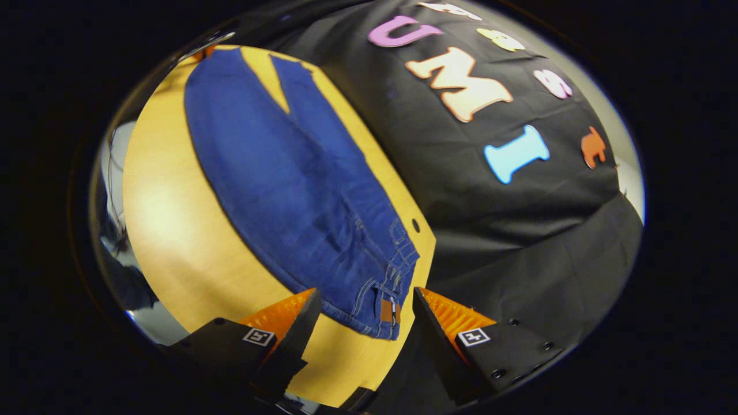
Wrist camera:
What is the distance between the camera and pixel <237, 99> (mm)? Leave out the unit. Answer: 201
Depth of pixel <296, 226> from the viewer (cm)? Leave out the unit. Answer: 24
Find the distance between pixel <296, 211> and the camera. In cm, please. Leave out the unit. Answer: 24
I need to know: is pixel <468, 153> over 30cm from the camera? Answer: yes
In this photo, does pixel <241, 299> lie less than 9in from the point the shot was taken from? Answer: yes
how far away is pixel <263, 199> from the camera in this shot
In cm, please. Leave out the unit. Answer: 21
